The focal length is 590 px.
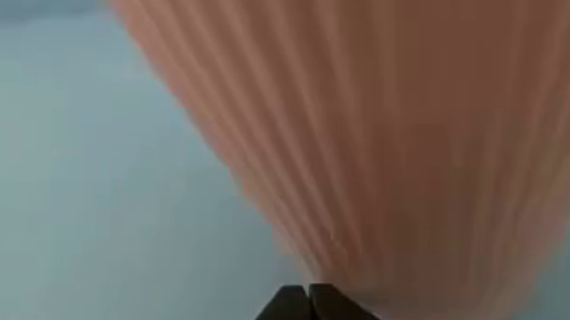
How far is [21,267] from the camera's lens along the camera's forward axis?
0.17m

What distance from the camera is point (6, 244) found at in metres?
0.17

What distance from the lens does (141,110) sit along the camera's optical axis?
0.20m

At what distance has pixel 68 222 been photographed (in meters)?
0.17

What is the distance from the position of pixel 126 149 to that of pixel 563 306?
0.13 m

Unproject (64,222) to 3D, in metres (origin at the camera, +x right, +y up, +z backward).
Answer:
(-0.067, -0.019, -0.174)

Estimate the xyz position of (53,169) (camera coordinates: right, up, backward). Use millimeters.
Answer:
(-76, -3, -190)

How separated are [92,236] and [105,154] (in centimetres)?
3.2

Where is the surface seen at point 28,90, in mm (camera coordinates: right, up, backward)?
(-97, 26, -219)

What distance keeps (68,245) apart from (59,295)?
0.02 meters

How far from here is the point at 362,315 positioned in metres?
0.09

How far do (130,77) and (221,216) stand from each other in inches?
2.97

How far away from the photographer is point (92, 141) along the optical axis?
7.62 inches

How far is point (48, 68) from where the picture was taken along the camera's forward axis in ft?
0.74

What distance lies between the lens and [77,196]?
17.9 cm

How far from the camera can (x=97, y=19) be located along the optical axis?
0.24 metres
